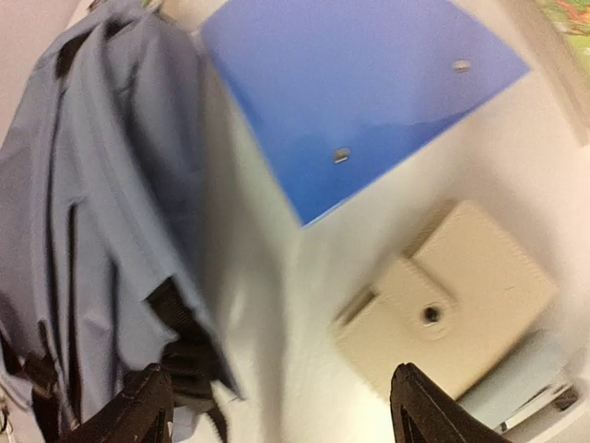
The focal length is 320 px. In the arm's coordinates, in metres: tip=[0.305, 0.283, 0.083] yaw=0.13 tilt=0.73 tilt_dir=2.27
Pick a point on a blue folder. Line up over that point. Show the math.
Blue folder: pixel (361, 77)
Going straight down, the gripper lands at: (353, 334)
Error right in the image ≈ 0.011 m
Error up in the image ≈ 0.148 m
Image right, in the arm's axes = (cos(yaw), sin(yaw)) = (cos(0.13), sin(0.13)) = (0.992, 0.130)
Image up, in the arm's axes = (-sin(yaw), cos(yaw)) = (-0.130, 0.992)
Move = error right · image right + error up · image up = 0.011 · (0.992, 0.130) + 0.148 · (-0.130, 0.992) = (-0.008, 0.148) m
New position = tip + move = (0.305, 0.283) + (-0.008, 0.148) = (0.297, 0.431) m
Length of the move = √((-0.008)² + 0.148²) = 0.148 m
Already lined up (within 0.02 m)? 0.148 ≥ 0.02, so no
